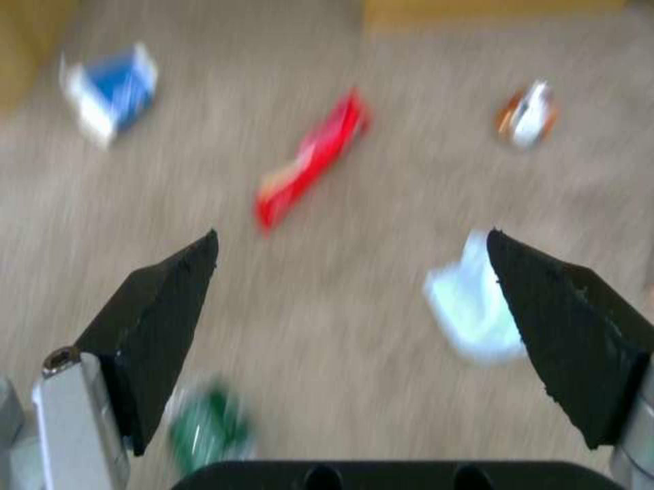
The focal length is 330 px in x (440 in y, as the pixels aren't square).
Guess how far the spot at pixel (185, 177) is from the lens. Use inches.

20.6

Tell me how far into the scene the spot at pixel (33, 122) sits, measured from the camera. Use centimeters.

58.7

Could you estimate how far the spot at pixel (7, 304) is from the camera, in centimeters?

42.7

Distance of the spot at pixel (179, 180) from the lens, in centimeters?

52.1

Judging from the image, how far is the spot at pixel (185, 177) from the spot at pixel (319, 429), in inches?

14.1

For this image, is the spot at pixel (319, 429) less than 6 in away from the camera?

No.

